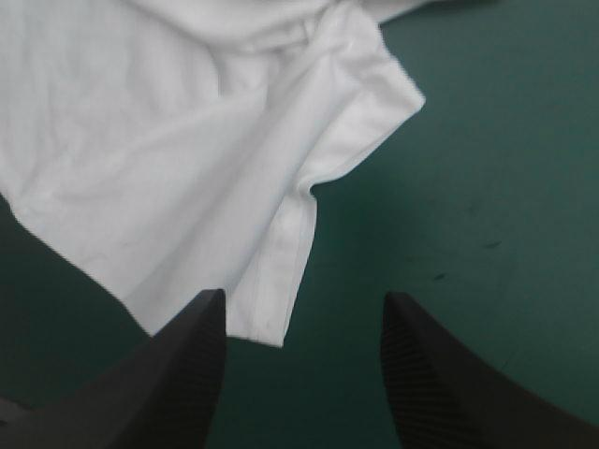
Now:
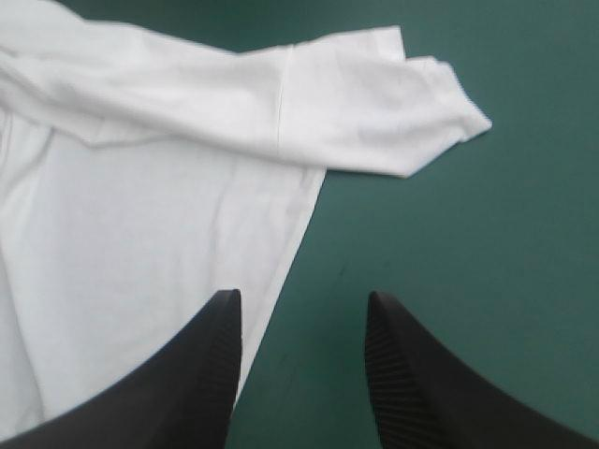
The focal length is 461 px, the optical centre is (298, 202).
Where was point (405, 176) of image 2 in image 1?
out of view
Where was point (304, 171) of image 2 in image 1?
out of view
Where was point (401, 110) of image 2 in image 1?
out of view
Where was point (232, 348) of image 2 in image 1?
on the gripper
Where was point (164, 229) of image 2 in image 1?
out of view
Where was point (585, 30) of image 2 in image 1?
out of view
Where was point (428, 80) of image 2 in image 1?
out of view
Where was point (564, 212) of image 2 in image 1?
out of view
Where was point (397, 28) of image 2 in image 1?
out of view
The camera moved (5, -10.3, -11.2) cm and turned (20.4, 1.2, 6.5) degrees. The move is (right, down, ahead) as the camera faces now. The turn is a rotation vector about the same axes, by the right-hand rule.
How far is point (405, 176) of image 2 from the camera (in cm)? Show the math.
Match in image 1: out of view, so can't triangulate
Depth by eye ≈ 38.9 cm
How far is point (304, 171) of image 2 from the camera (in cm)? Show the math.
Match in image 1: out of view, so can't triangulate
Depth by eye ≈ 39.3 cm
